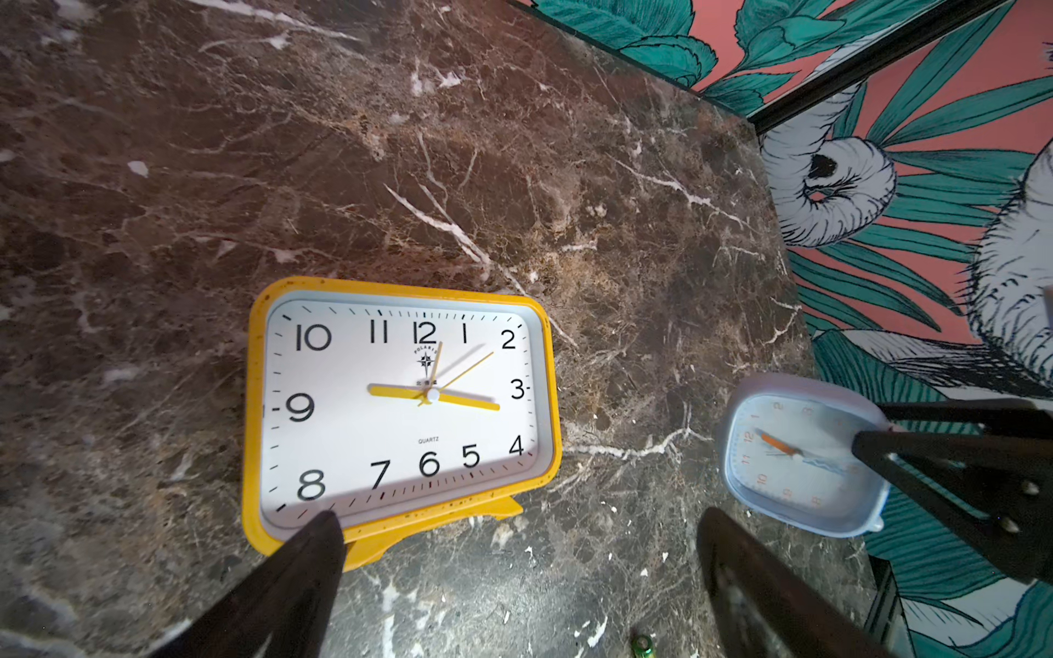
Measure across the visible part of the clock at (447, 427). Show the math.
Real size ~ 14.4 cm
Edge pixels: (246, 420), (559, 432)
Size in the image = sqrt((559 - 246)**2 + (432 - 420)**2) = 313 px
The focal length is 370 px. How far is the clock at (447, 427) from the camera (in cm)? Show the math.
Distance from the camera = focal length * real size / size in the image = 370 * 14.4 / 313 = 17.0 cm
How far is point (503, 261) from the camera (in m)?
0.261
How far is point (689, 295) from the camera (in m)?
0.400
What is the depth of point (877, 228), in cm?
57.7
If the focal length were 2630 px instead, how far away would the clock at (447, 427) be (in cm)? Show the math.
Distance from the camera = focal length * real size / size in the image = 2630 * 14.4 / 313 = 121.0 cm
